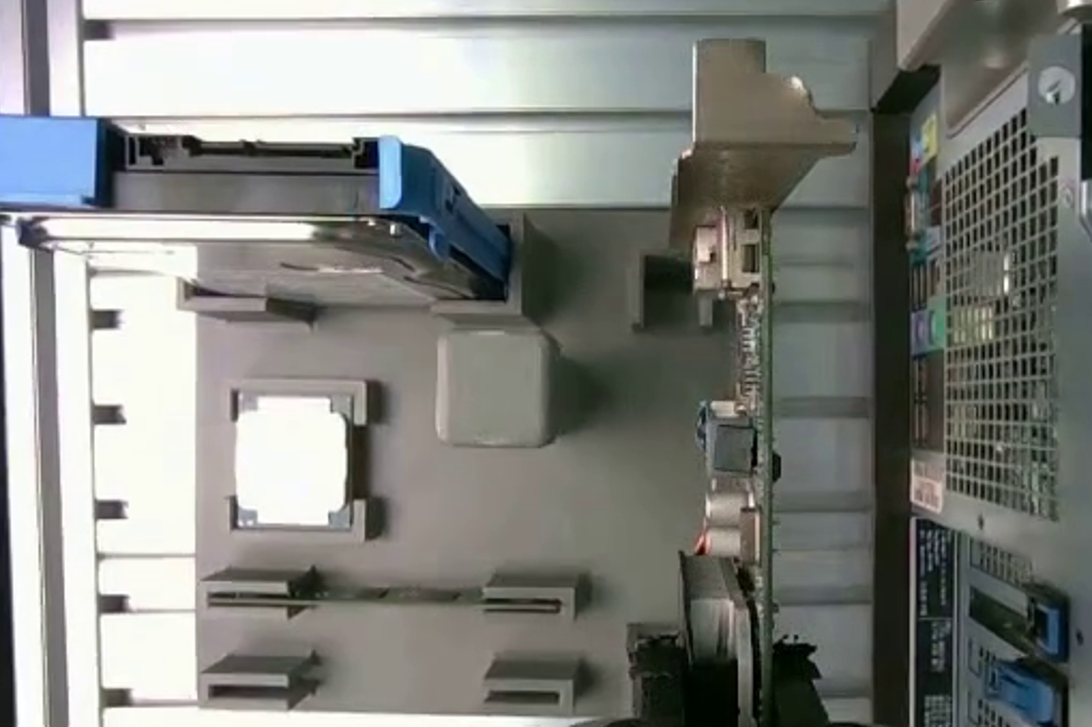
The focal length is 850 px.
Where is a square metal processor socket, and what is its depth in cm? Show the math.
Position in the image: (294, 425)
Edges: (298, 531), (300, 383)
Size in pixels = sqrt((300 - 298)**2 + (531 - 383)**2) = 148 px
Physical size ~ 5.9 cm
Depth = focal length * physical size / size in pixels = 850 * 5.9 / 148 = 33.9 cm
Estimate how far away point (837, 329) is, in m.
0.35
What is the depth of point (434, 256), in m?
0.23
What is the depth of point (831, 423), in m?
0.35
